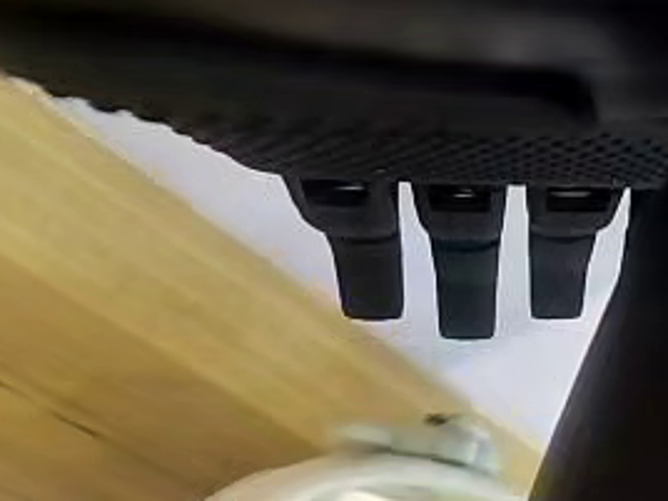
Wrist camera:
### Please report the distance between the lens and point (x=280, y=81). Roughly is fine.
0.07 m or so.

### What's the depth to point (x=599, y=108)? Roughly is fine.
Estimated at 0.06 m.

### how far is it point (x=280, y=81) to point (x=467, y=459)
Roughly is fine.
0.17 m

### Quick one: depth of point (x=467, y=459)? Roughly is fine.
That's 0.21 m.

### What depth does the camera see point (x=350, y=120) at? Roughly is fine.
Approximately 0.07 m.

